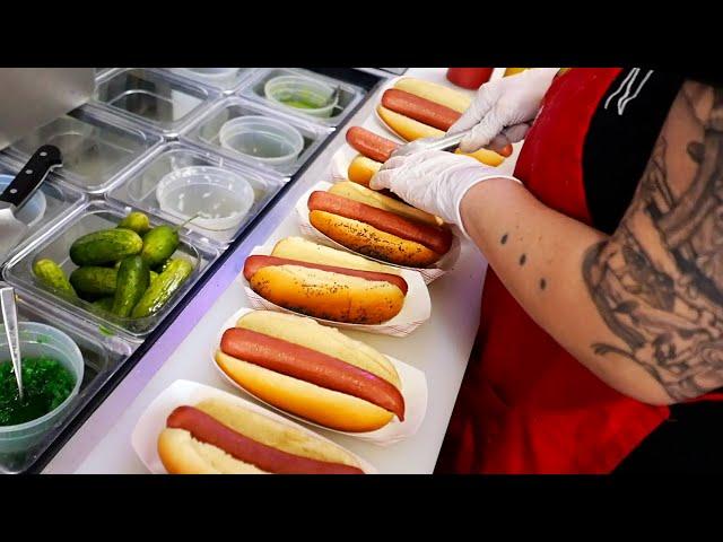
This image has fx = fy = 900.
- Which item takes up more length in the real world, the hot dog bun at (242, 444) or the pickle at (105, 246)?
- The hot dog bun, by longest dimension.
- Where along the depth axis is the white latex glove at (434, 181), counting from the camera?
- Approximately 89.8 centimeters.
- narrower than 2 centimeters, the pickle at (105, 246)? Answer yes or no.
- No.
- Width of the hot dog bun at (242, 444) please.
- I'd say 5.1 centimeters.
